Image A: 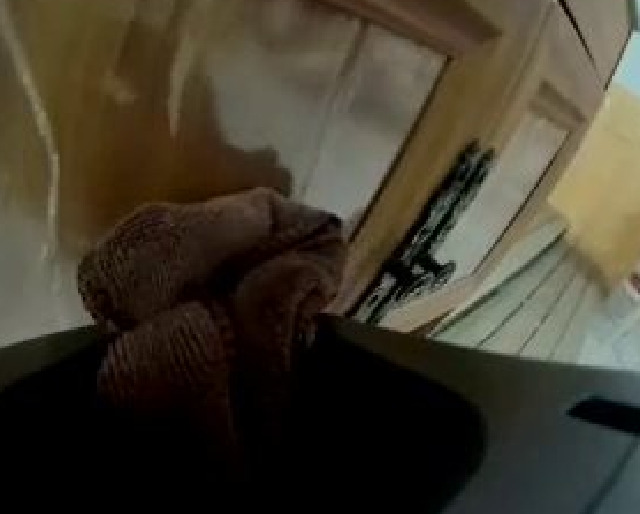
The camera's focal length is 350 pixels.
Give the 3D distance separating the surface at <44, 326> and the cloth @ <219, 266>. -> Measured in 3D, the distance from the surface at <44, 326> to the cloth @ <219, 266> is 8.0 cm.
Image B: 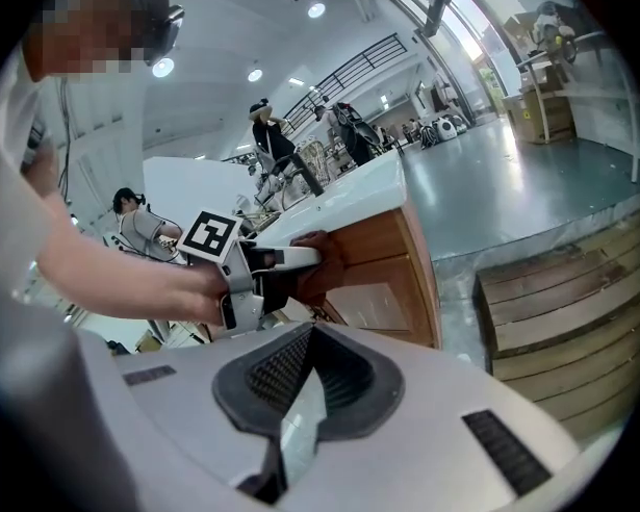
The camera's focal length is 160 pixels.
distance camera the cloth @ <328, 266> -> From the viewpoint of this photo, the cloth @ <328, 266> is 23.0 cm away.
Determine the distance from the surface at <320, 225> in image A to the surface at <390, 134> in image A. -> Taking depth into account, the surface at <320, 225> in image A and the surface at <390, 134> in image A are 4.2 cm apart.
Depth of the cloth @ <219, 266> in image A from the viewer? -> The photo places the cloth @ <219, 266> in image A at a depth of 8.9 cm.
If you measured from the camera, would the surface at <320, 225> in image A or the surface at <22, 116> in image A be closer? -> Of the surface at <320, 225> in image A and the surface at <22, 116> in image A, the shallower in depth is the surface at <22, 116> in image A.
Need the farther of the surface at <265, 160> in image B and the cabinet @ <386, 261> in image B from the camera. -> Looking at the surface at <265, 160> in image B and the cabinet @ <386, 261> in image B, the one further back is the surface at <265, 160> in image B.
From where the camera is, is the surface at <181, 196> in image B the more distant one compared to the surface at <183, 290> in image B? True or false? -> True.
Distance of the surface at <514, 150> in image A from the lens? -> The distance between the lens and the surface at <514, 150> in image A is 20.6 cm.
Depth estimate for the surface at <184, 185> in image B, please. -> The surface at <184, 185> in image B lies at roughly 256.8 cm from the camera.
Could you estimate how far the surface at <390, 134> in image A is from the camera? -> Seen from the camera, the surface at <390, 134> in image A lies at a depth of 11.9 cm.
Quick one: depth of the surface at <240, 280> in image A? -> Along the camera's viewing axis, the surface at <240, 280> in image A is 9.1 cm out.
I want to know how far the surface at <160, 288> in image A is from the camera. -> The surface at <160, 288> in image A appears at a camera distance of 8.1 cm.
